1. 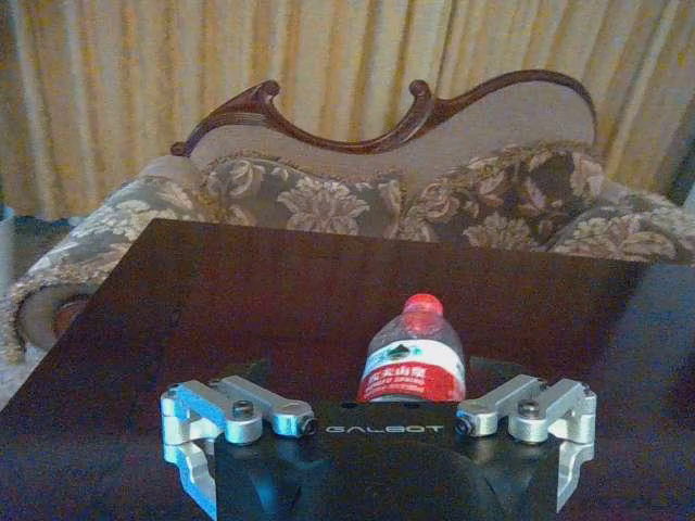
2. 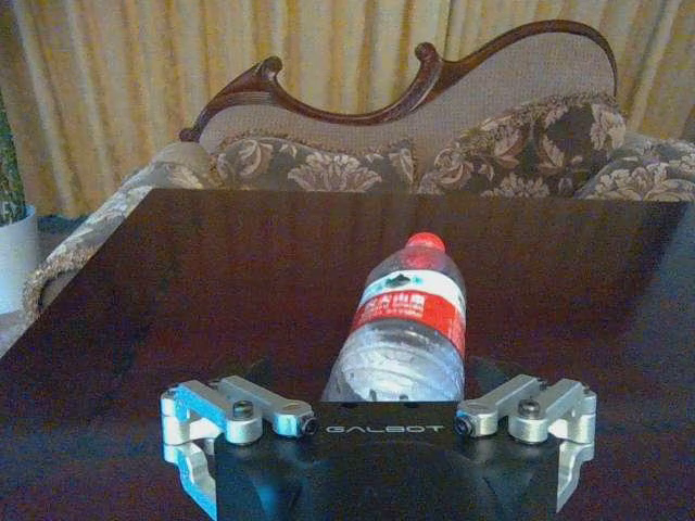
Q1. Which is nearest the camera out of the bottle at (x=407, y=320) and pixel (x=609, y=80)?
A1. the bottle at (x=407, y=320)

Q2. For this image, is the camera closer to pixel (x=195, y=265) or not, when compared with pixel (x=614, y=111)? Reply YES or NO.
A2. YES

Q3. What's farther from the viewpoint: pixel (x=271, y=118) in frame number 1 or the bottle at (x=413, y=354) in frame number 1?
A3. pixel (x=271, y=118) in frame number 1

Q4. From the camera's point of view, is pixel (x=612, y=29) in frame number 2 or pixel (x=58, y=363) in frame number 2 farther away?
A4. pixel (x=612, y=29) in frame number 2

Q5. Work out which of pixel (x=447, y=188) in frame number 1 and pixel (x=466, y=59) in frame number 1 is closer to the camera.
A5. pixel (x=447, y=188) in frame number 1

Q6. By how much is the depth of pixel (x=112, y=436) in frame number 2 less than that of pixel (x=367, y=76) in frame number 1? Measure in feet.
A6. 6.0 feet

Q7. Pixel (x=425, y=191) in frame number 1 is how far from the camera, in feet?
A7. 5.1 feet

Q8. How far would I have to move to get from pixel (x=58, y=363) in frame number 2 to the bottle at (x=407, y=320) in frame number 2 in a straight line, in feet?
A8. 0.7 feet

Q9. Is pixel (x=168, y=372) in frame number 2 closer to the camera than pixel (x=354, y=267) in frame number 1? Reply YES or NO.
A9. YES

